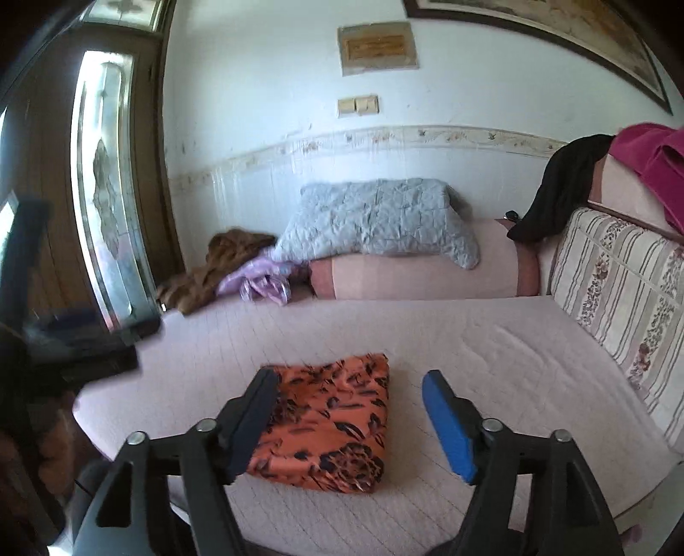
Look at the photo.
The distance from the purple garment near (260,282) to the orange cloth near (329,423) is 24 in.
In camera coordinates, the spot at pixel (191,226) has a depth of 51 in.
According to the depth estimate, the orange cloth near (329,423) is 13 in from the camera.
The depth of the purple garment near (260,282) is 33 in.
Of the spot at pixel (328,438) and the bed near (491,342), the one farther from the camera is the bed near (491,342).
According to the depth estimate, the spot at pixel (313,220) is 33 in from the camera.
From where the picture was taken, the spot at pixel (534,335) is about 21 in away.
